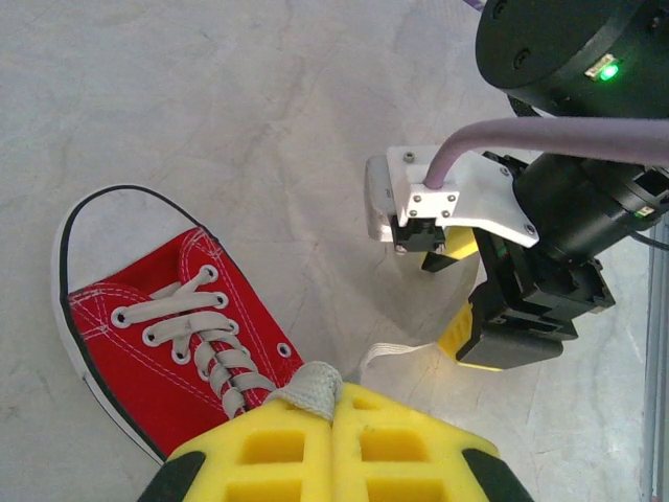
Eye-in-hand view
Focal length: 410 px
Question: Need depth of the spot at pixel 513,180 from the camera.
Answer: The spot at pixel 513,180 sits about 21.6 cm away.

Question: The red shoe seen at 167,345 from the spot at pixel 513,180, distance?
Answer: About 19.2 cm apart.

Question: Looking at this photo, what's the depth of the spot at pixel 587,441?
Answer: Depth: 28.3 cm.

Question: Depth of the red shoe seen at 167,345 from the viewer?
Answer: The red shoe seen at 167,345 sits about 18.9 cm away.

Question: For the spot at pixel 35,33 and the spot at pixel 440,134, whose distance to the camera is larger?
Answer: Looks like the spot at pixel 440,134.

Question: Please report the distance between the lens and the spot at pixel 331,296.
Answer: Maybe 27.2 cm.

